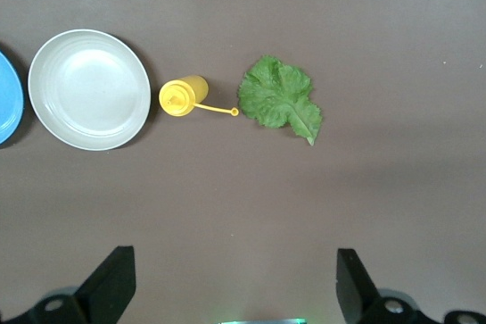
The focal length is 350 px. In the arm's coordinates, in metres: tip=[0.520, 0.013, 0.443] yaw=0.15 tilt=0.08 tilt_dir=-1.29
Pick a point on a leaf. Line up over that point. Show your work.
Leaf: pixel (274, 89)
Where the gripper would land: (249, 115)
Offset right in the picture: about 0.042 m
Offset up in the picture: about 0.043 m
Picture right, in the arm's axes = (cos(yaw), sin(yaw)) = (cos(0.15), sin(0.15)) = (0.989, 0.149)
Picture up, in the arm's axes = (-sin(yaw), cos(yaw)) = (-0.149, 0.989)
Move = offset right * picture right + offset up * picture up = 0.042 * (0.989, 0.149) + 0.043 * (-0.149, 0.989) = (0.035, 0.049) m
Goal = tip + move = (0.520, 0.013) + (0.035, 0.049) = (0.555, 0.062) m
Distance to move = sqrt(0.035^2 + 0.049^2) = 0.060 m
Already lined up (within 0.02 m)? 0.060 >= 0.02, so no
